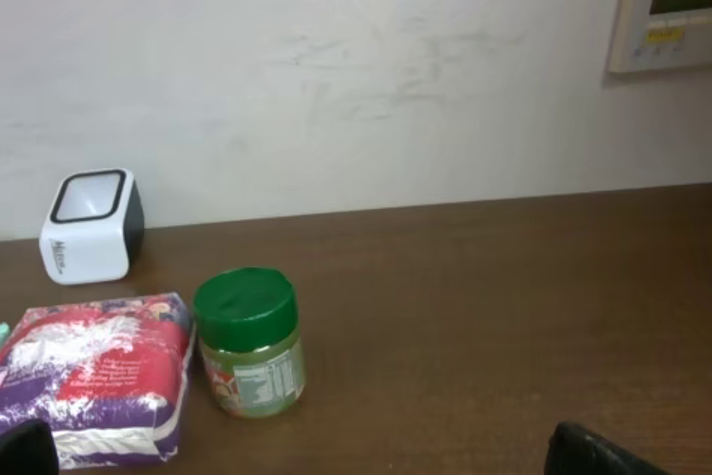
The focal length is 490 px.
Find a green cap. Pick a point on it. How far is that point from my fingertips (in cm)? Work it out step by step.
Where the fingertips would meet: at (295, 448), depth ≈ 9.5 cm
Green cap: at (245, 301), depth ≈ 30.7 cm
Forward = object depth - fingertip depth = 30.7 - 9.5 = 21.2 cm
Right of the fingertips ≈ -3.2 cm
Down from the fingertips ≈ -1.4 cm
Distance = √(forward² + right² + down²) = √(21.2² + (-3.2)² + (-1.4)²) = 21.5 cm
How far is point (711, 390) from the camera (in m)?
0.316
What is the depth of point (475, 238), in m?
0.532
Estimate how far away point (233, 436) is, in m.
0.322
